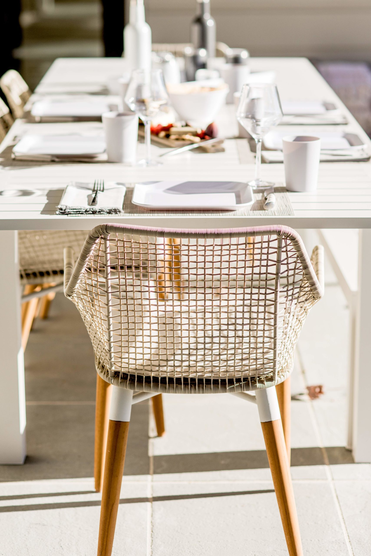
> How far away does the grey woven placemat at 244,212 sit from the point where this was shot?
2.22 m.
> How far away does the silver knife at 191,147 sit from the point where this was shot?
2.68 m.
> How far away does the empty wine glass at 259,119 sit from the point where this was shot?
2.33 m.
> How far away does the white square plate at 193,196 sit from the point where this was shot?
2.30 m.
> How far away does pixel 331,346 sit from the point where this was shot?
3.18 m.
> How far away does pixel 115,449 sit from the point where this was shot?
2.17 m.
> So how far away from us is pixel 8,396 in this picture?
2.49 m.
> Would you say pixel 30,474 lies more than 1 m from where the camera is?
Yes.
